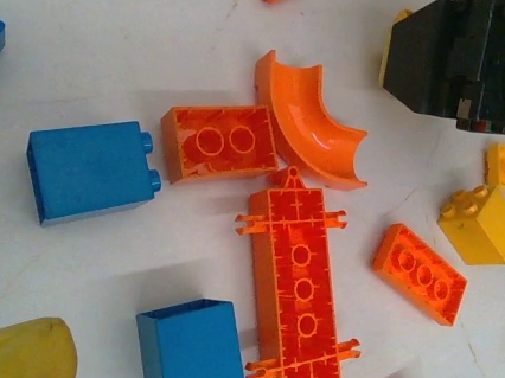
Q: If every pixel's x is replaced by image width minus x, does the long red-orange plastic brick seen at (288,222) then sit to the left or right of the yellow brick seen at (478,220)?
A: Right
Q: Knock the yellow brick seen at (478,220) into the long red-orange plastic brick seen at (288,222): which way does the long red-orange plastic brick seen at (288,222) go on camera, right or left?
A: Left
